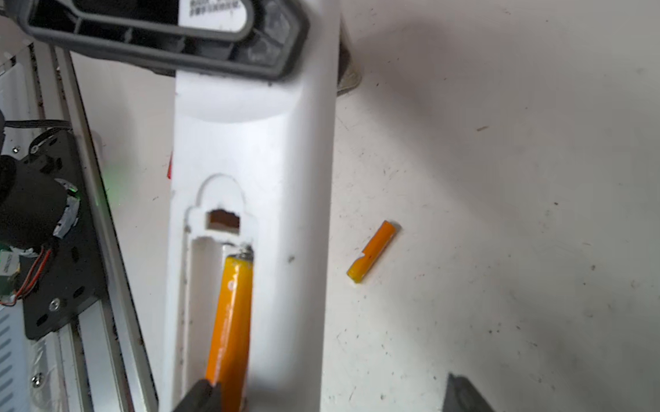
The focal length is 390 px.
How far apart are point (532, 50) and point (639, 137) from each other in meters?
0.092

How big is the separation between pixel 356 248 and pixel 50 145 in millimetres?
351

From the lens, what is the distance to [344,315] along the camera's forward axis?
259mm

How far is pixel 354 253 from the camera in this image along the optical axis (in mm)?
272

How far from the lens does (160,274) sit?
31.6 centimetres

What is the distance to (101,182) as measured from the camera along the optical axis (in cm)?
38.3

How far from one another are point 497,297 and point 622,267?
6.8cm

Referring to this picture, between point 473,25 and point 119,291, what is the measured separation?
0.352 metres

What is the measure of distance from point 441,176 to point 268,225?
20.0cm

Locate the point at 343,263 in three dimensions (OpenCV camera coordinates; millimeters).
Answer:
(10, 36, 271)

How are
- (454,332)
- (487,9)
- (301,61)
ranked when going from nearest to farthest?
(301,61) → (454,332) → (487,9)

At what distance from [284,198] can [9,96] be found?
0.573 m

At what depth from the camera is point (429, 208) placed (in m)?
0.266

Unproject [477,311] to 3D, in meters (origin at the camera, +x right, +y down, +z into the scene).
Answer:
(0.086, 0.057, 0.235)

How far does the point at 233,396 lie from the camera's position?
102mm

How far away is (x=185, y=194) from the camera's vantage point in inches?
4.29

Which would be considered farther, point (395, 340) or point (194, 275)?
point (395, 340)

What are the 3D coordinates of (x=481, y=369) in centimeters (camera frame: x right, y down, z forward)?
(8.4, 8.4, 22.4)

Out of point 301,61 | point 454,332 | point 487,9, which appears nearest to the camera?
point 301,61

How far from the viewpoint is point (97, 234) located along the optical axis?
35.3cm

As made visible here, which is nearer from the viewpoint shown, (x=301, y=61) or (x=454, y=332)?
(x=301, y=61)

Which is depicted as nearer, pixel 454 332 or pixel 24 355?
pixel 454 332

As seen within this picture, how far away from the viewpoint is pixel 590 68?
267mm
